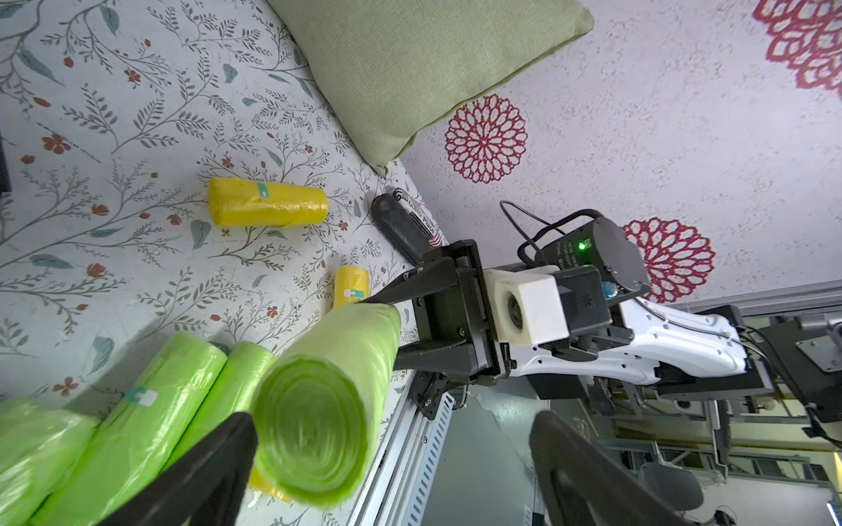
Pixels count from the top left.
**In the image, does the light green roll at <229, 399> appear up or down from the yellow roll at <247, 203>?**
down

**Judging by the picture, is the light green roll at <229, 399> right of the gripper or left of it?**
left

**From the camera's viewpoint, is the yellow roll at <247, 203> to the left of the gripper? Write 1 for yes and 0 for no.**
1

